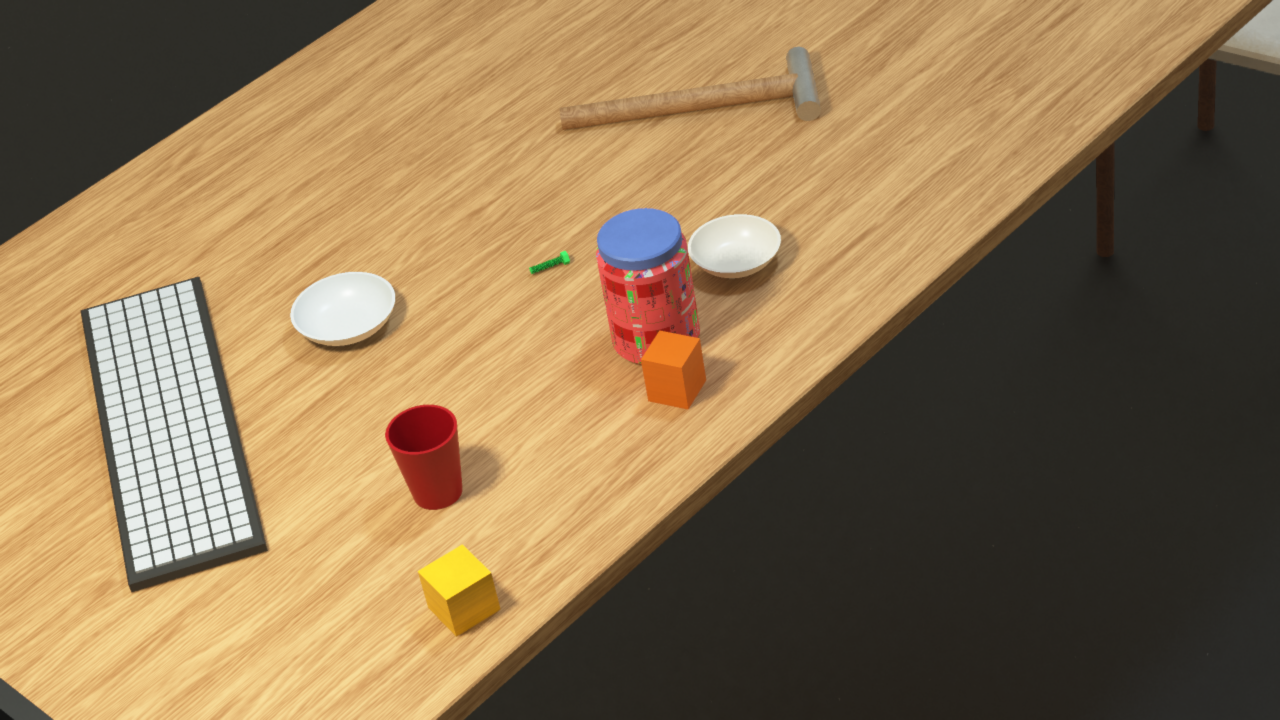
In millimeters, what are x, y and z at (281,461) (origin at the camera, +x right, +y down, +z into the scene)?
(-349, 99, 2227)

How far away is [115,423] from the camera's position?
2278 mm

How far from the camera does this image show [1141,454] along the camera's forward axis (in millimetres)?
3354

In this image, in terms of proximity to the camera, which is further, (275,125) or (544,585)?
(275,125)

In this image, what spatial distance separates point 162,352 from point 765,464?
1.296 meters

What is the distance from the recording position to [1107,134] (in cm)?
246.2

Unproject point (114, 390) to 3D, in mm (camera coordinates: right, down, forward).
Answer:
(-531, 31, 2317)

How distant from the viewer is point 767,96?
2.564 m

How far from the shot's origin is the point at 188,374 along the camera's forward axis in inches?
91.36

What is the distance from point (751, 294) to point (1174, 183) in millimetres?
1704

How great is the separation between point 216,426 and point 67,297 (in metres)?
0.325

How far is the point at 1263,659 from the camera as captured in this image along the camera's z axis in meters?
3.037

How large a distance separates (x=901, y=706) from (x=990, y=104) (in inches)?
36.31

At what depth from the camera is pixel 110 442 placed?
2262 millimetres

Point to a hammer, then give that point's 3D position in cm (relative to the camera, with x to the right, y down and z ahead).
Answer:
[707,97], at (7.5, -29.4, 256.2)

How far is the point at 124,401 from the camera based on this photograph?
230.7cm

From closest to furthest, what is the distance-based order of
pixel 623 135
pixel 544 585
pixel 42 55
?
pixel 544 585
pixel 623 135
pixel 42 55

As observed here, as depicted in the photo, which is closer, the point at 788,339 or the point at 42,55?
the point at 788,339

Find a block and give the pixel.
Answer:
[673,369]
